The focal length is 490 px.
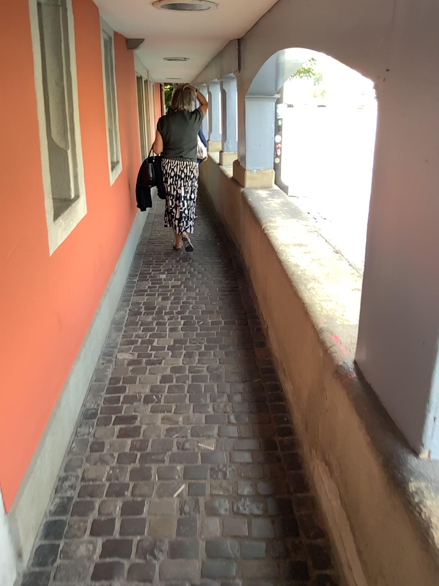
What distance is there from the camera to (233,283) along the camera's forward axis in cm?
423

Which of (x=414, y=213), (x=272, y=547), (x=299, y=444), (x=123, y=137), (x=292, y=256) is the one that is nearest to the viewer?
(x=414, y=213)

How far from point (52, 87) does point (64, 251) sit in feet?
2.34

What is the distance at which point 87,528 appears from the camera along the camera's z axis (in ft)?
5.82

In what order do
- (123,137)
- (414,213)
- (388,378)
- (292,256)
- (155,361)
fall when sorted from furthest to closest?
(123,137) > (155,361) > (292,256) > (388,378) > (414,213)

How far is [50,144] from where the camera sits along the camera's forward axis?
202cm

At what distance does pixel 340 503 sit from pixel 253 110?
406 cm

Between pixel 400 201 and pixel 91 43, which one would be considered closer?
pixel 400 201

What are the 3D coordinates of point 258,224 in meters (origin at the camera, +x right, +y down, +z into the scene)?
(0.31, -0.49, 3.83)

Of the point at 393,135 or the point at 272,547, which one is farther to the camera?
the point at 272,547

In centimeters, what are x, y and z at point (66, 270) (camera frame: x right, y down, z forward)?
(-72, -8, 232)

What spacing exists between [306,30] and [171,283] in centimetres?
248

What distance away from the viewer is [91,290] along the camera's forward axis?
9.68 ft

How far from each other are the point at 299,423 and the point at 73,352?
3.80 ft

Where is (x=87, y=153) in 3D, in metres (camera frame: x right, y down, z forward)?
(-0.76, -0.77, 2.82)

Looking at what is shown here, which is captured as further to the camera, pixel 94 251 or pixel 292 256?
pixel 94 251

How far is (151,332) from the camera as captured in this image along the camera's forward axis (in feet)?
11.0

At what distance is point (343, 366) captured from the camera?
167 cm

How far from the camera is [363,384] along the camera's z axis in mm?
1550

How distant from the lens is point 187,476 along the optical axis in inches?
80.4

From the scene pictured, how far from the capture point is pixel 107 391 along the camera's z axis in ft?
8.69

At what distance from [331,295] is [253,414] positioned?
2.43ft

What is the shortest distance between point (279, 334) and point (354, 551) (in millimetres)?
1231
